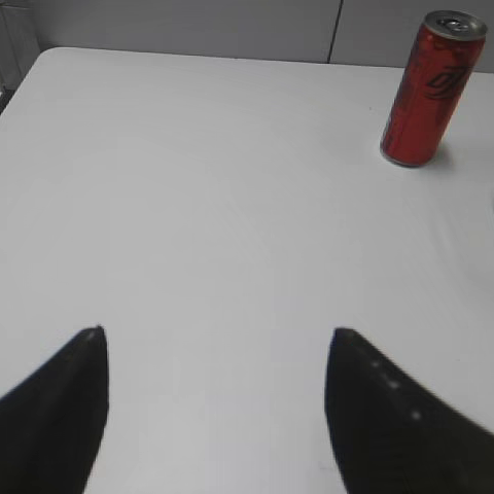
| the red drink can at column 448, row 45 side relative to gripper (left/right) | Right |
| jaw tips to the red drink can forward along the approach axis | 36.3 centimeters |
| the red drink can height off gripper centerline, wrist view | Up: 7.0 centimeters |
